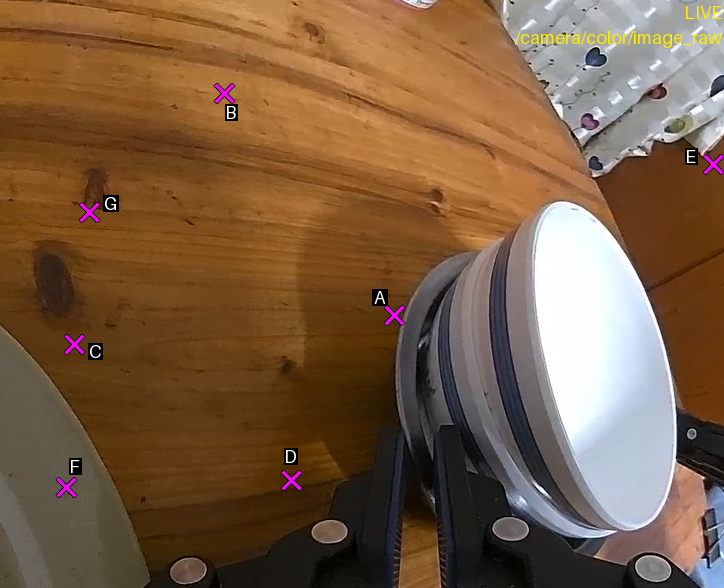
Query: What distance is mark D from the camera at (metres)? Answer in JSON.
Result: {"result_m": 0.139}
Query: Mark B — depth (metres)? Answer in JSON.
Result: {"result_m": 0.197}
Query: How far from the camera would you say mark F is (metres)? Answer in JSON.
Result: {"result_m": 0.079}
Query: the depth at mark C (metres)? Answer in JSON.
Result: {"result_m": 0.120}
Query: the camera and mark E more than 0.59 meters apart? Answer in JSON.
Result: {"result": true}
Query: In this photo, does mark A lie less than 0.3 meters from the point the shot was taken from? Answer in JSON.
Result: {"result": true}
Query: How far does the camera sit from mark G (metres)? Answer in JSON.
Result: {"result_m": 0.139}
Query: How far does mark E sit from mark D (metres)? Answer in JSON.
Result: {"result_m": 1.076}
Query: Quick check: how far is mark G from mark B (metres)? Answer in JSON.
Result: {"result_m": 0.092}
